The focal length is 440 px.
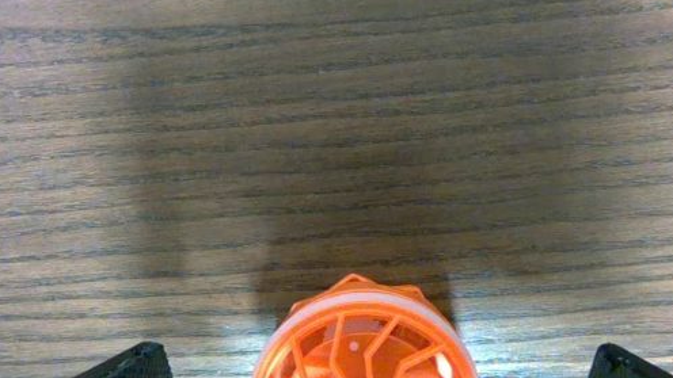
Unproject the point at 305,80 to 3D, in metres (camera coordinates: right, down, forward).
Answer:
(-0.007, -0.027, 0.115)

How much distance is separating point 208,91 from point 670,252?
130mm

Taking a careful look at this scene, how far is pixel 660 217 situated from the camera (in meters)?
0.110

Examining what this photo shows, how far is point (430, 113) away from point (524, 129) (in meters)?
0.025

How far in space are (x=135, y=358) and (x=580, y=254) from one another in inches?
4.29

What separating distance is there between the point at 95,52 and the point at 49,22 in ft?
0.044

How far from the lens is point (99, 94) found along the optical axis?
0.391ft

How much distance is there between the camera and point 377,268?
11.6 centimetres

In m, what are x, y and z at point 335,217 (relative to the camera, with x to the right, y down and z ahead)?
(0.000, 0.008, 0.117)

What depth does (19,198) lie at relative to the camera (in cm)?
12.3

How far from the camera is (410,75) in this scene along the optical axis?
0.370ft

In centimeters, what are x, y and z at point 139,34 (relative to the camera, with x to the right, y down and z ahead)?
(-5.0, -3.9, 11.7)

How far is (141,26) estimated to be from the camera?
0.117 meters

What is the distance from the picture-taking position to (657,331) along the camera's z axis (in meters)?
0.112

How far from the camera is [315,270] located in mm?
118

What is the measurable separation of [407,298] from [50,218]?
0.317 feet

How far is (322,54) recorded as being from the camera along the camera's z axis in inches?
4.49
